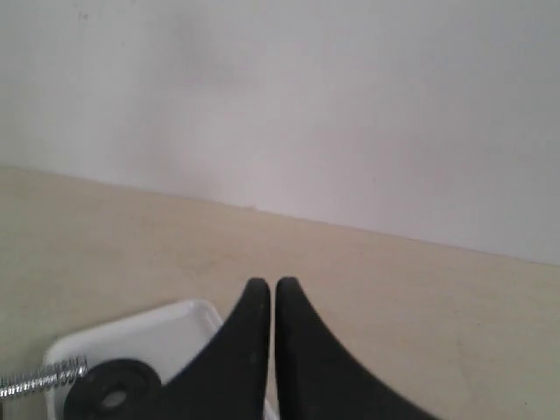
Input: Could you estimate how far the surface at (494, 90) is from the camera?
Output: 57.1 centimeters
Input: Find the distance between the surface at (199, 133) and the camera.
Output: 73.4 centimeters
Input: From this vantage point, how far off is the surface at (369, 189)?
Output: 69.6 centimeters
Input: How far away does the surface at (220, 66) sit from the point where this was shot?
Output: 66.3 centimeters
